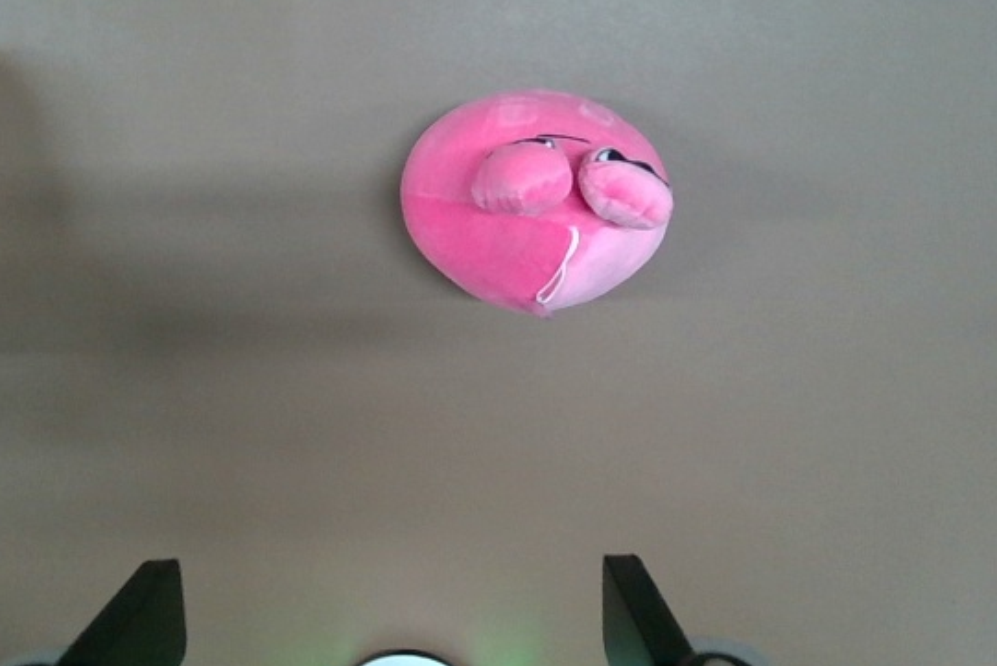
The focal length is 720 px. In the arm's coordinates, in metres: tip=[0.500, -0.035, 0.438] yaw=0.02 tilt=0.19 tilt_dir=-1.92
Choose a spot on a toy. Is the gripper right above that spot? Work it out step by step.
Toy: pixel (535, 225)
Spot straight below the gripper: (453, 257)
Gap right in the picture ≈ 0.052 m
Gap up in the picture ≈ 0.029 m
Picture right, in the arm's axes = (cos(yaw), sin(yaw)) = (cos(0.02), sin(0.02)) = (1.000, 0.020)
Picture up, in the arm's axes = (-sin(yaw), cos(yaw)) = (-0.020, 1.000)
Move = gap right · picture right + gap up · picture up = 0.052 · (1.000, 0.020) + 0.029 · (-0.020, 1.000) = (0.051, 0.030) m
Goal = tip + move = (0.500, -0.035) + (0.051, 0.030) = (0.551, -0.005) m
Distance to move = √(0.051² + 0.030²) = 0.059 m
Lined up (within 0.02 m)? 0.059 ≥ 0.02, so no
